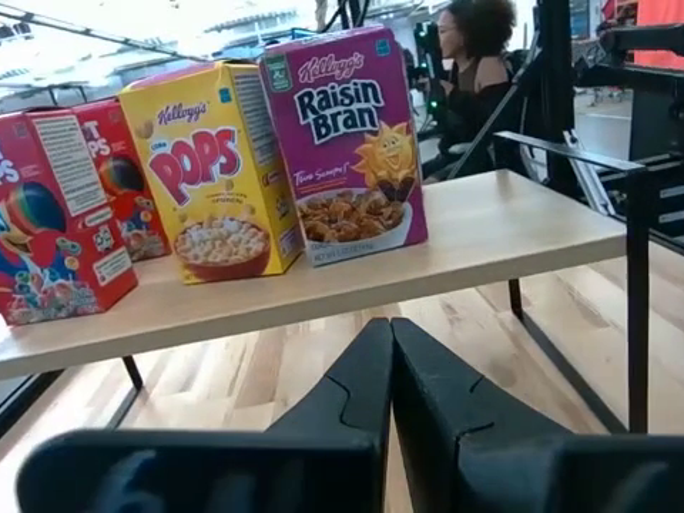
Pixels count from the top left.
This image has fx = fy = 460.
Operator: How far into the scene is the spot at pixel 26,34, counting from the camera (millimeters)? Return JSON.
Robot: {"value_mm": 4174}
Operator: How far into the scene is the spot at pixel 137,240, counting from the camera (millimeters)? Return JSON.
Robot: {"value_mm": 378}
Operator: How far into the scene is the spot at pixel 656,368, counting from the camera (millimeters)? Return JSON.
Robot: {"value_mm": 346}
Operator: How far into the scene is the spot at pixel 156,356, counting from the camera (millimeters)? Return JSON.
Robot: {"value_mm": 546}
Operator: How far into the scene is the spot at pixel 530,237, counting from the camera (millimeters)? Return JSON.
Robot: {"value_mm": 254}
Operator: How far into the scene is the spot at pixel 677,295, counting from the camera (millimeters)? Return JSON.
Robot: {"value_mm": 435}
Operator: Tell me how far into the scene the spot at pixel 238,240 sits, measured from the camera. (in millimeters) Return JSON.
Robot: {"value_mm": 282}
